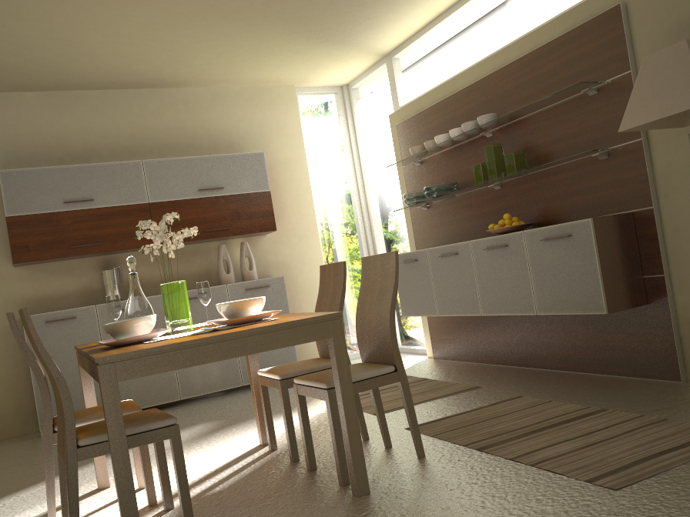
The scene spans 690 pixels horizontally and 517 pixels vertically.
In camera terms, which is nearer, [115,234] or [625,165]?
[625,165]

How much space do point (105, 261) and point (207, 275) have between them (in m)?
0.94

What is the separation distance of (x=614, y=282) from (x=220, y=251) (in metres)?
3.82

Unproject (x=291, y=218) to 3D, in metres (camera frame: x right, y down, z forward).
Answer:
(-0.56, -0.41, 7.13)

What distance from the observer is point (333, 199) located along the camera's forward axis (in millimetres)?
7471

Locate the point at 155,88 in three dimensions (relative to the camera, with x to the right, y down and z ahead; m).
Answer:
(-1.83, -1.64, 6.66)

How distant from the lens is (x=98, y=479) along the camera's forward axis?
12.2ft

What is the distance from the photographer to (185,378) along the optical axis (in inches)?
245

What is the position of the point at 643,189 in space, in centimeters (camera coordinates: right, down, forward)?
(177, -41, 400)

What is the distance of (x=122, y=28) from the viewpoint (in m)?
5.12

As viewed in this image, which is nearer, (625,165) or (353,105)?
(625,165)

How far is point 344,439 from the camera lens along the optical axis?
2929mm

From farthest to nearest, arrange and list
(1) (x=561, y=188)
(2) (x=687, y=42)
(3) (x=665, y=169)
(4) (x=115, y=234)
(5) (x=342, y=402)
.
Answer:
1. (4) (x=115, y=234)
2. (1) (x=561, y=188)
3. (3) (x=665, y=169)
4. (2) (x=687, y=42)
5. (5) (x=342, y=402)

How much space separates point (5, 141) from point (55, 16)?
1789 millimetres

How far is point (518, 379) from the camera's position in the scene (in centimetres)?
482

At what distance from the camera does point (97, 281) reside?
630 centimetres

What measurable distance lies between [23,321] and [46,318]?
319 centimetres

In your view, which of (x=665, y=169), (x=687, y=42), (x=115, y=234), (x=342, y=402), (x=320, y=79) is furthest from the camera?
(x=320, y=79)

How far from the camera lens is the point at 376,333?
3.40 metres

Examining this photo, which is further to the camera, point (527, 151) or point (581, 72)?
point (527, 151)

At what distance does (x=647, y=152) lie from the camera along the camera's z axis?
3.96 meters

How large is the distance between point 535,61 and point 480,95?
2.16 ft

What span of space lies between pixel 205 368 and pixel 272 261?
1.32 m
